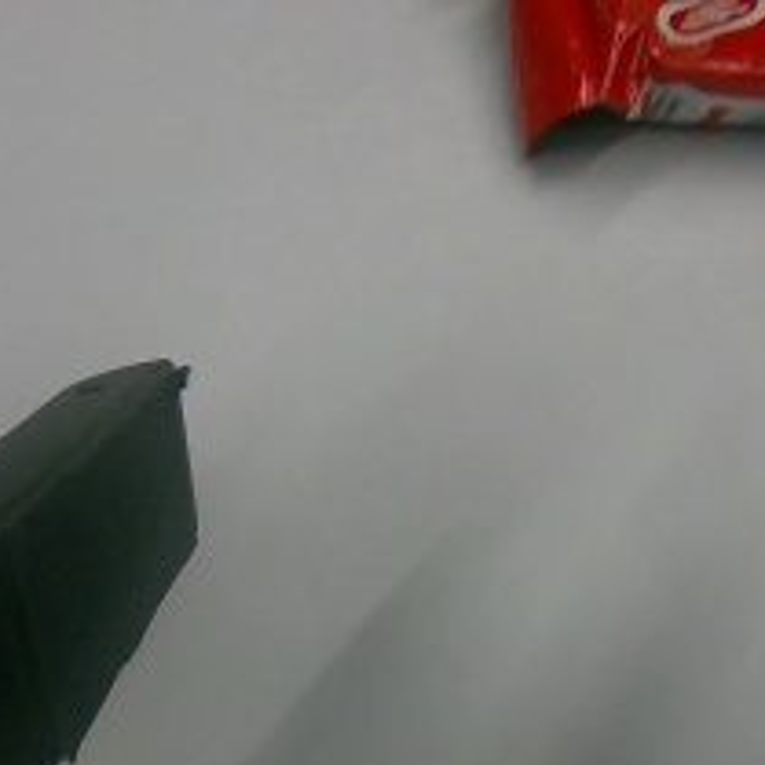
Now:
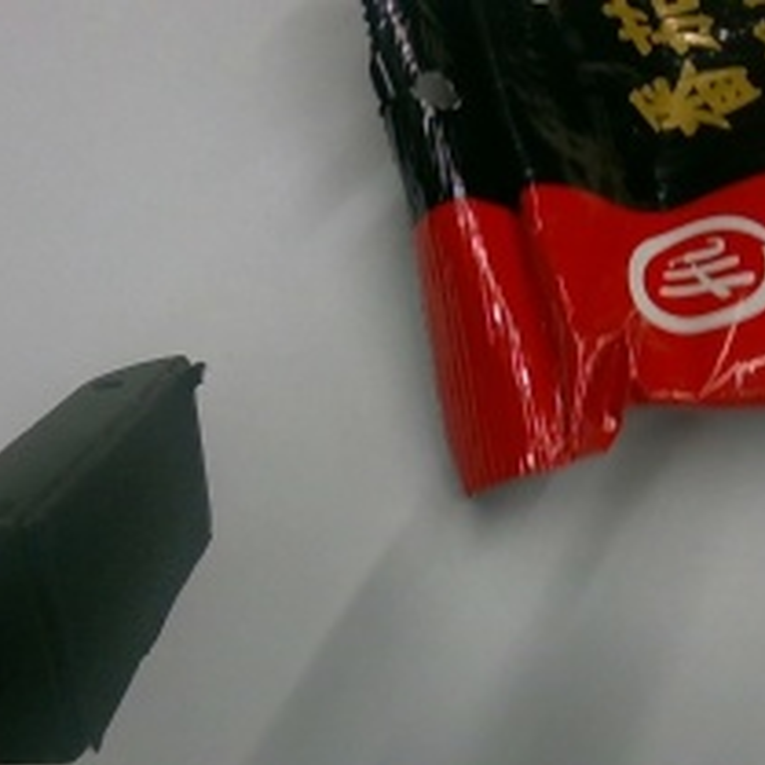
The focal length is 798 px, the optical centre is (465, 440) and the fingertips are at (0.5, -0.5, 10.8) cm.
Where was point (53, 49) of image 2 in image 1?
out of view
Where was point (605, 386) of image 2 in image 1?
[632, 57]
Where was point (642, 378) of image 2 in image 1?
[661, 55]
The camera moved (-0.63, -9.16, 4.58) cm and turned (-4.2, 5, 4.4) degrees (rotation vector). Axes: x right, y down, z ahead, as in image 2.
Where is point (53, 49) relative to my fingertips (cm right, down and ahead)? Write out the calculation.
Match in image 1: out of view, so can't triangulate
Depth by eye ≈ 19.4 cm
Right of the camera = (x − centre x) × depth ÷ focal length = (53 − 465) × 19.4 ÷ 798 = -10.0 cm
Down from the camera = (y − centre y) × depth ÷ focal length = (49 − 440) × 19.4 ÷ 798 = -9.5 cm
Offset = (right, down, depth) − fingertips = (-10.0, -9.5, 19.4) − (0.5, -0.5, 10.8) = (-10.5, -9.0, 8.6) cm
Between the fingers? no
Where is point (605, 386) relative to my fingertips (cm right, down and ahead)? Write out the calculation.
Match in image 1: (632, 57)
Lens distortion: small
With the camera's turn undone = (632, 57) rotated by (4.2, -5, -4.4) degrees = (533, -22)
Parallax in y = -22 − 386 = -408 px
Pixels from centre = -22 − 440 = -462 px
Depth = (focal length × move down − pixels from centre × move ahead) ÷ parallax = (798 × (-9.16) − (-462) × 4.58) ÷ (-408) = (-7309.68 − (-2115.96)) ÷ (-408) = -5193.72 ÷ (-408) = 12.7 cm
Right of the camera = (x − centre x) × depth ÷ focal length = (605 − 465) × 12.7 ÷ 798 = 2.2 cm
Down from the camera = (y − centre y) × depth ÷ focal length = (386 − 440) × 12.7 ÷ 798 = -0.9 cm
Offset = (right, down, depth) − fingertips = (2.2, -0.9, 12.7) − (0.5, -0.5, 10.8) = (1.7, -0.4, 1.9) cm
Between the fingers? no
